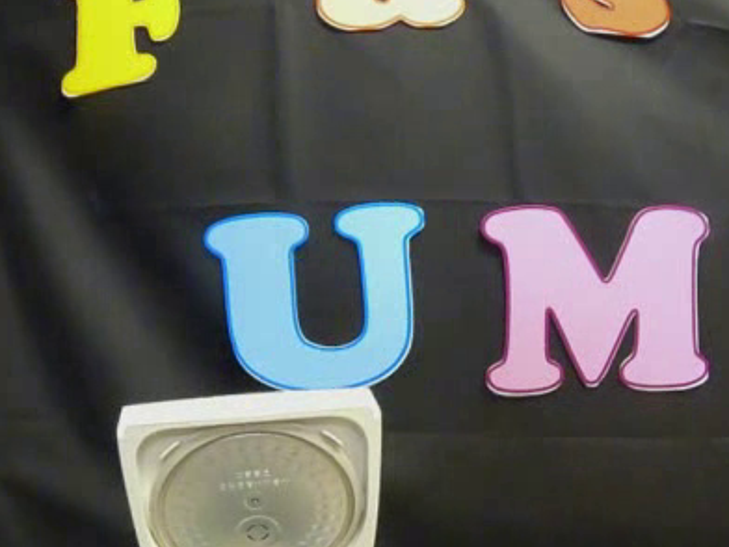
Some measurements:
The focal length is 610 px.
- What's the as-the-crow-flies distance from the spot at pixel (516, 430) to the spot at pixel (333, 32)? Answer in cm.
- Roughly 73.8 cm
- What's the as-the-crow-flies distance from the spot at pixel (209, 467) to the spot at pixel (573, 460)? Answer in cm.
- Roughly 57.3 cm
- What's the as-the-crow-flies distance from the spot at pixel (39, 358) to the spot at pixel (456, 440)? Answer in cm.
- Roughly 70.2 cm
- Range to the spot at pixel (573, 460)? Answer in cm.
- Roughly 81.2 cm
